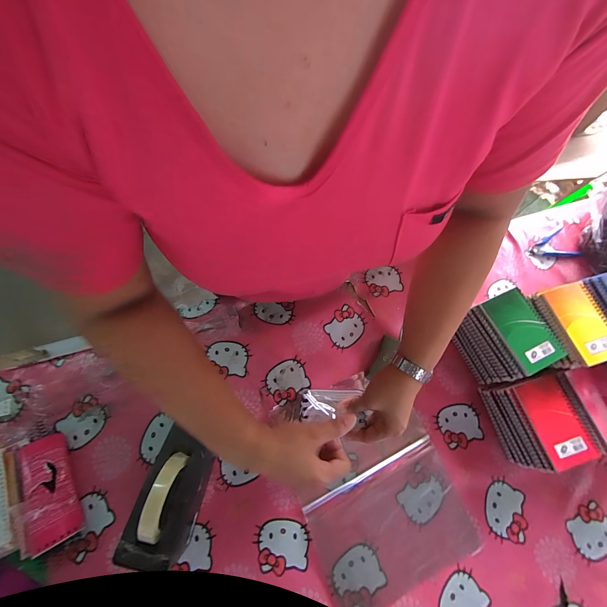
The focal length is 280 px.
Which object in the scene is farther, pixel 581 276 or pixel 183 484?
pixel 581 276

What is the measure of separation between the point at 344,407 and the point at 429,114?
0.346 metres

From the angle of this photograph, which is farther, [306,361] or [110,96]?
[306,361]

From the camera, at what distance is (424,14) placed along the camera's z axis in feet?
0.437

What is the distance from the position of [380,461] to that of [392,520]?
0.088 metres

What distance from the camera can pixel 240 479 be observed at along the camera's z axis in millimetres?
476

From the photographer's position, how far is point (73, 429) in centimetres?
48.3

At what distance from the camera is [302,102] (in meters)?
0.160

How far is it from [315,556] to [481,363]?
0.435 metres

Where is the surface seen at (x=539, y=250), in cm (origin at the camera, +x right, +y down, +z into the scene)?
(55.6, -12.5, 65.3)

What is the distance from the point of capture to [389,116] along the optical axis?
166mm

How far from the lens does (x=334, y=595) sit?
0.426 meters

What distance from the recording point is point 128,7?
0.114m

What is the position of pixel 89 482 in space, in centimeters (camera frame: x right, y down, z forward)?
(-35.4, 29.7, 46.0)

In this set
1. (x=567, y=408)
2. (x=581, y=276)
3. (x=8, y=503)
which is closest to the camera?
(x=8, y=503)

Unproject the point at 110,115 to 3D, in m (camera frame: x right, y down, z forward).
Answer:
(-0.090, -0.087, 0.129)

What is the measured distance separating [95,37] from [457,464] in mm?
657

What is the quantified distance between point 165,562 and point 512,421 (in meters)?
0.571

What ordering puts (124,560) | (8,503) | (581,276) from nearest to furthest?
(124,560) → (8,503) → (581,276)

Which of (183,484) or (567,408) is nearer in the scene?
(183,484)

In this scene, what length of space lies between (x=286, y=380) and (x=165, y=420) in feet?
0.747

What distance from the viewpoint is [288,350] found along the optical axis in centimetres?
55.5

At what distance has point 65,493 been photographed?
432mm
